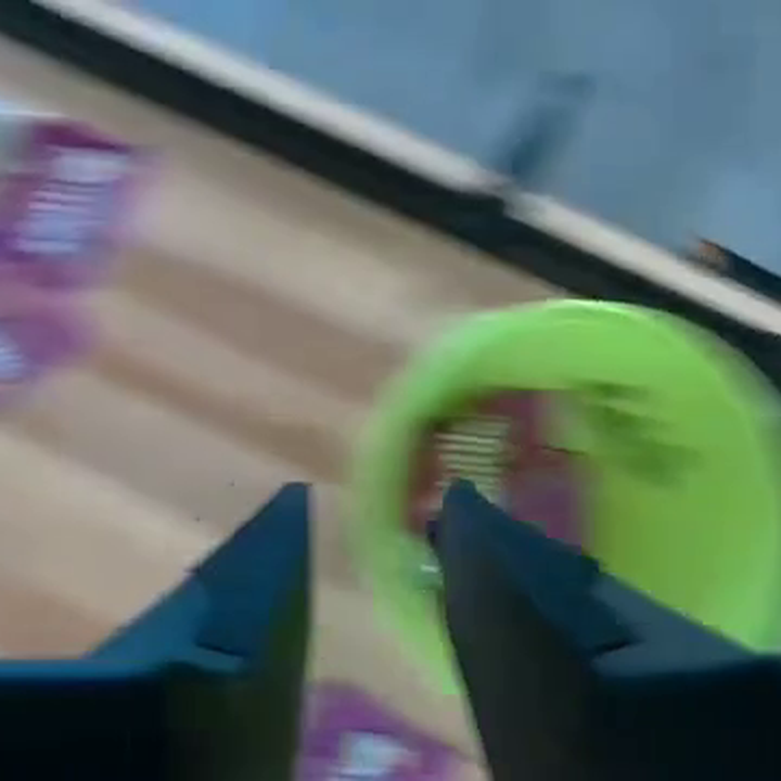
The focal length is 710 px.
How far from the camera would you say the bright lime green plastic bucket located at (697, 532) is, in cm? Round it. 28 centimetres.
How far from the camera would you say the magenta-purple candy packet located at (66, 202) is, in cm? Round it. 36 centimetres.
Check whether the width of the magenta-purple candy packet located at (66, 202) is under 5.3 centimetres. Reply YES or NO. NO.
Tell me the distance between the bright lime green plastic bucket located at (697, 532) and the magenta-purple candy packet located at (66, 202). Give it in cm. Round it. 32 centimetres.
